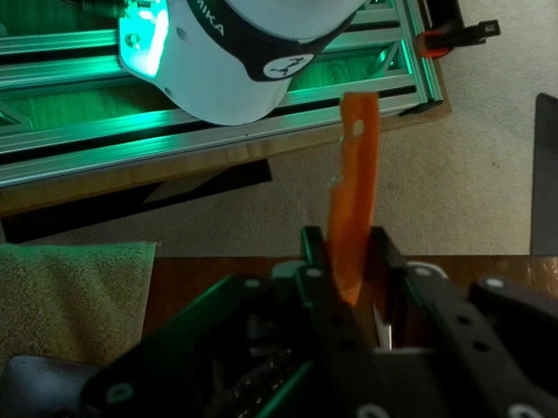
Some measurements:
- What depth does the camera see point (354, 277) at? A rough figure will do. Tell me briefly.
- The range from the camera to point (354, 277) is 16 cm.
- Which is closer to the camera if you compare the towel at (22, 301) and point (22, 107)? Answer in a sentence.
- Between point (22, 107) and the towel at (22, 301), the nearer to the camera turns out to be the towel at (22, 301).
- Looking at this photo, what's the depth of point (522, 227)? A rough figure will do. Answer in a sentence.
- From the viewpoint of this photo, point (522, 227) is 168 cm away.
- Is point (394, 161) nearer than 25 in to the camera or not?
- no
